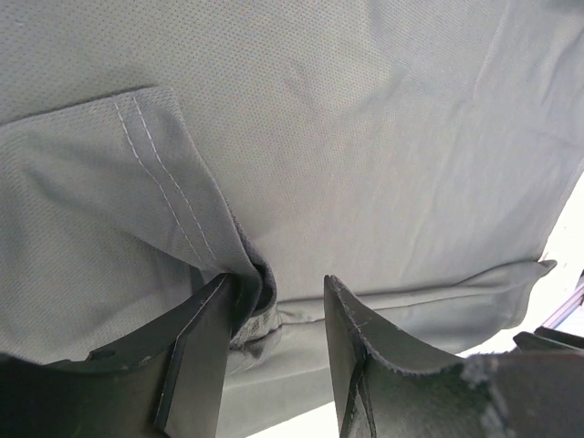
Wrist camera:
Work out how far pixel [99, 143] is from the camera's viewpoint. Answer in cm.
about 11.5 cm

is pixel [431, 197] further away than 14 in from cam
no

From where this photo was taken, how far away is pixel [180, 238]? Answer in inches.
about 5.6 in

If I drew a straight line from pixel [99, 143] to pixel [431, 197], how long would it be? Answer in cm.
about 20.0 cm

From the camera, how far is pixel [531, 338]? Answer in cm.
about 34.3 cm

